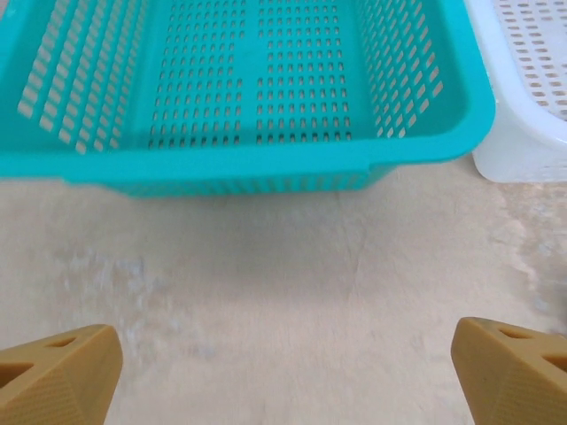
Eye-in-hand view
[request] Taking max over x of the image's centre point and the teal basket at (138,97), which would be picked, the object or the centre?
[reply] the centre
[request] Once the photo is flipped top to bottom, which side of the frame holds the white basket at (520,33), left or right?
[reply] right
